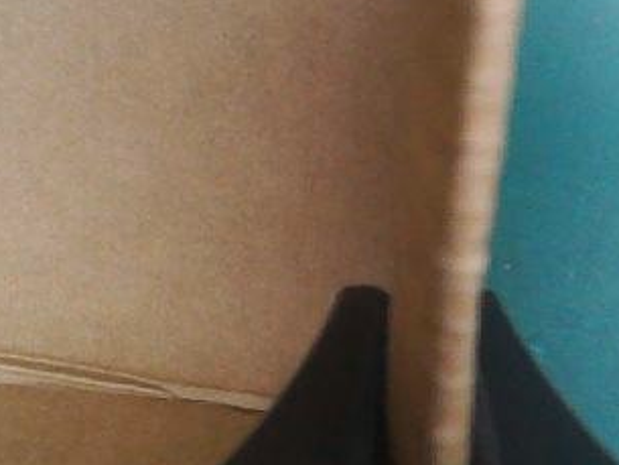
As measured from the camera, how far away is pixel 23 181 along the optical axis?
0.596ft

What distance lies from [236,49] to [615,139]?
0.065 meters

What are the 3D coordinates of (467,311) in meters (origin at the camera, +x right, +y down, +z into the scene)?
(0.017, 0.009, 0.110)

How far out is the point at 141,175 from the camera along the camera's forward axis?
178mm

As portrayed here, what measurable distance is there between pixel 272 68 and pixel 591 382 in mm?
80

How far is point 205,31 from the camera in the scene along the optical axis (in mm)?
164

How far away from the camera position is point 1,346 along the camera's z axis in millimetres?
198

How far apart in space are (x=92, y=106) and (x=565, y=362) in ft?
0.309

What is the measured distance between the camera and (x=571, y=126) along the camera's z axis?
165 millimetres

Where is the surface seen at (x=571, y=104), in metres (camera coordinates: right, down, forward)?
(0.044, -0.021, 0.164)

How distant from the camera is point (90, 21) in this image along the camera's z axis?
16.7cm

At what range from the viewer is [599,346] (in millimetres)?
179

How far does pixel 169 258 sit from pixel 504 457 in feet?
0.356

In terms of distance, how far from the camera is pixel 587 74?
0.162 m

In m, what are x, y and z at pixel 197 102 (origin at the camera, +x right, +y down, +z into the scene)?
(-0.019, -0.022, 0.170)

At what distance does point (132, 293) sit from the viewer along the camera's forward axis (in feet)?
0.617

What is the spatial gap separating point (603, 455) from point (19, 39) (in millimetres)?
123

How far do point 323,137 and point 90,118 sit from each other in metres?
0.040
